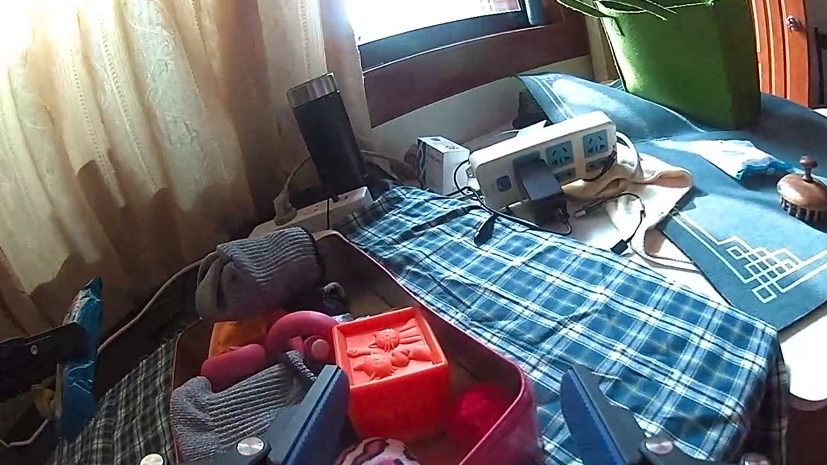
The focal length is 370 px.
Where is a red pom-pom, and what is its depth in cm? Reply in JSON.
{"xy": [476, 410], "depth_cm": 16.0}
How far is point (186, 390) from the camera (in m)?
0.15
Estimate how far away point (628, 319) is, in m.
0.22
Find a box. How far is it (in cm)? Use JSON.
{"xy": [439, 157], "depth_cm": 50.9}
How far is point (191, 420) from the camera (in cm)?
13.6
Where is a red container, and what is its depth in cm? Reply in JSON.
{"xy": [392, 359], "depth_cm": 17.6}
